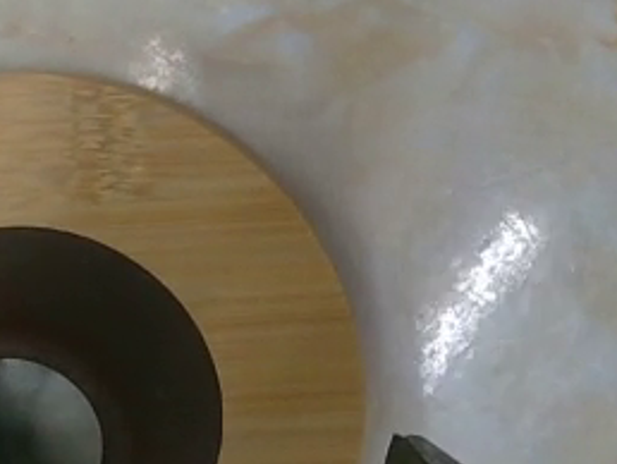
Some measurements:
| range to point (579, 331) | 17.9 centimeters |
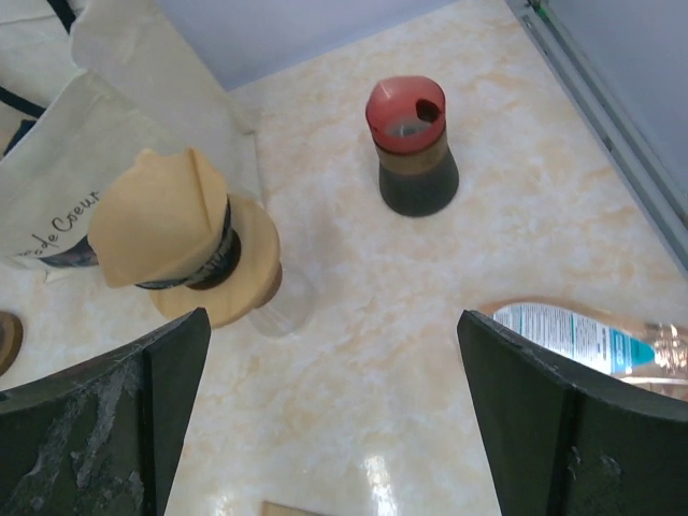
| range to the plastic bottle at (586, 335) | 33.6 centimeters |
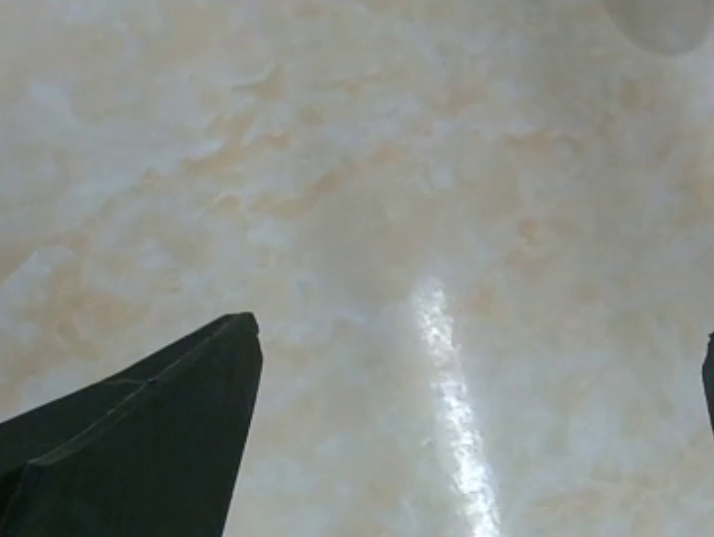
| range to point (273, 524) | 36.3 centimeters |
